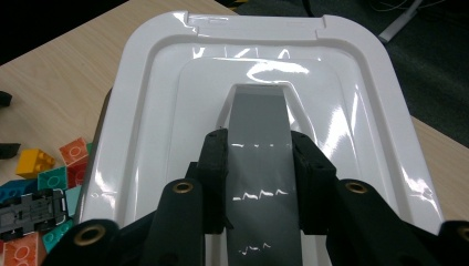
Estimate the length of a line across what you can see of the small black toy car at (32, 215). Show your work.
Actual span ~ 4.0 cm
Edge pixels: (27, 194), (36, 231)
Span in the image = sqrt((36 - 27)**2 + (231 - 194)**2) = 38 px
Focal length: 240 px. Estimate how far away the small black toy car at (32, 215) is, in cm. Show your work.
Depth = focal length * actual span / span in the image = 240 * 4.0 / 38 = 25.3 cm
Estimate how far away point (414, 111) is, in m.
1.23
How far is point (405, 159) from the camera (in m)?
0.12
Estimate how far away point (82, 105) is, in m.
0.37
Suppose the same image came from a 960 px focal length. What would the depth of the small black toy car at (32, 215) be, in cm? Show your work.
Depth = focal length * actual span / span in the image = 960 * 4.0 / 38 = 101.1 cm
